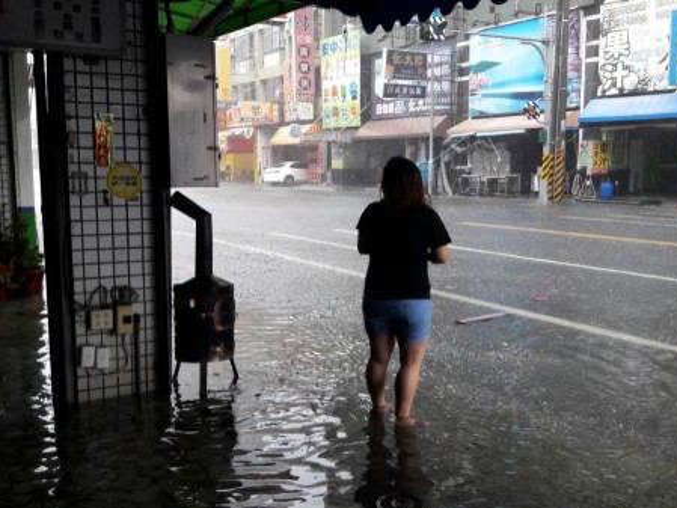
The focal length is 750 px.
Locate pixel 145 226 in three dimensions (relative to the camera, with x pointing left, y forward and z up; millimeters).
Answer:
(1312, 5187, 185)

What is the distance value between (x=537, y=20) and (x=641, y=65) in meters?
6.30

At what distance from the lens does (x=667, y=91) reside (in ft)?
91.6

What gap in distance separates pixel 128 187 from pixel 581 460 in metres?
3.33

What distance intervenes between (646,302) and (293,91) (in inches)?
1736

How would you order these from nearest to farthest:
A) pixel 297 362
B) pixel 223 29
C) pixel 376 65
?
pixel 297 362 → pixel 223 29 → pixel 376 65

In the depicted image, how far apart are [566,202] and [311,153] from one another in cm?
2446

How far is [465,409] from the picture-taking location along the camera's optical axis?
516 centimetres

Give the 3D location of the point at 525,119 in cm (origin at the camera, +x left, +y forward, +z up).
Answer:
(-841, 3332, 604)

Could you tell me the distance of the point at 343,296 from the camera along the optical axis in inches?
382

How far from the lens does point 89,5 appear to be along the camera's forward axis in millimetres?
4463

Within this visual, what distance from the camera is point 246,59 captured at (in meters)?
60.0

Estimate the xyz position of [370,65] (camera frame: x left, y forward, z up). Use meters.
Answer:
(-1.94, 45.62, 11.48)

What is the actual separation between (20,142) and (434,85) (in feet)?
101

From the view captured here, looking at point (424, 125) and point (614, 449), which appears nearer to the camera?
point (614, 449)

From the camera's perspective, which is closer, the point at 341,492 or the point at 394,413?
the point at 341,492

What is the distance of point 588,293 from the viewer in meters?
9.51

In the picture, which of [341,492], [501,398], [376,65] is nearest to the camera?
[341,492]

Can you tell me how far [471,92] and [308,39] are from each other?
46.1 ft

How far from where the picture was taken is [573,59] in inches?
1278

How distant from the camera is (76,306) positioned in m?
5.02

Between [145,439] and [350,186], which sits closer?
[145,439]

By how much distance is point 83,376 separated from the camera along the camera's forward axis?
202 inches
